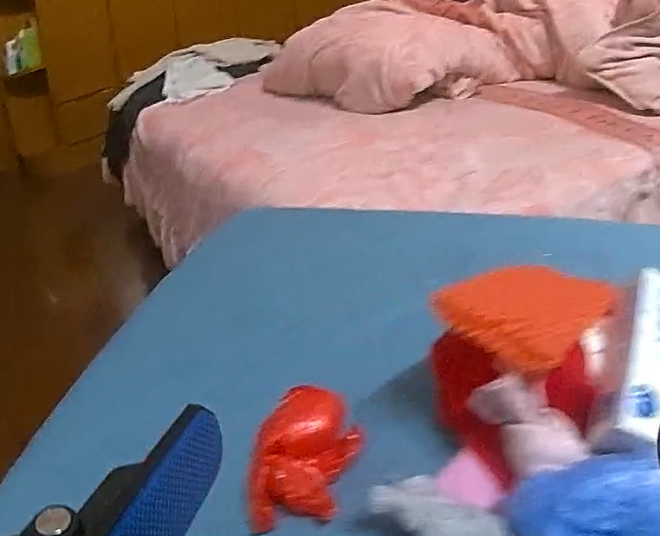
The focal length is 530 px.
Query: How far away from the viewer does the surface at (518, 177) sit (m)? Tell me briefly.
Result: Close to 0.733 meters.
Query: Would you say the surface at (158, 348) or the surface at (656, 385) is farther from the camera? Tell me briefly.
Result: Looks like the surface at (158, 348).
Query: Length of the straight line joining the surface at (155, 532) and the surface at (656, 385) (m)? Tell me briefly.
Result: Just about 0.227 meters.
